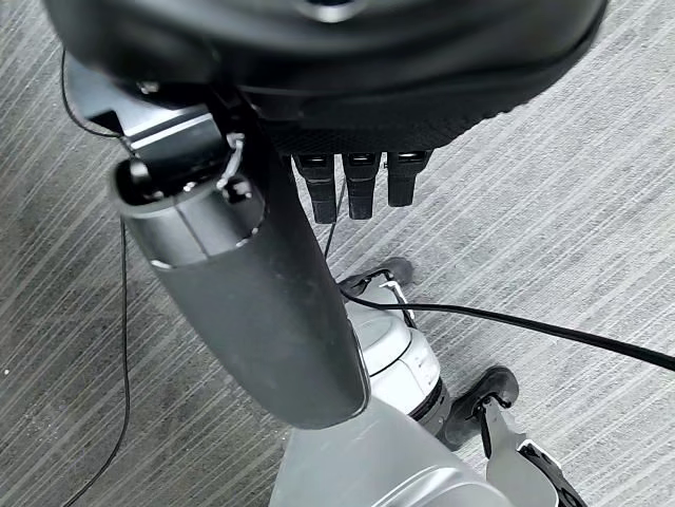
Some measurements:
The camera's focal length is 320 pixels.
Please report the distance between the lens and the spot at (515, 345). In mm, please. 596 mm
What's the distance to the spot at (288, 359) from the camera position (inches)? 3.1 in
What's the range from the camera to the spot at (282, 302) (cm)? 7.1 cm
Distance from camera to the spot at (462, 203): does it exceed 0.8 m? Nope
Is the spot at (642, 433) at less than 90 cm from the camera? Yep
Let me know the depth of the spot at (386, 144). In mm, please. 79 mm
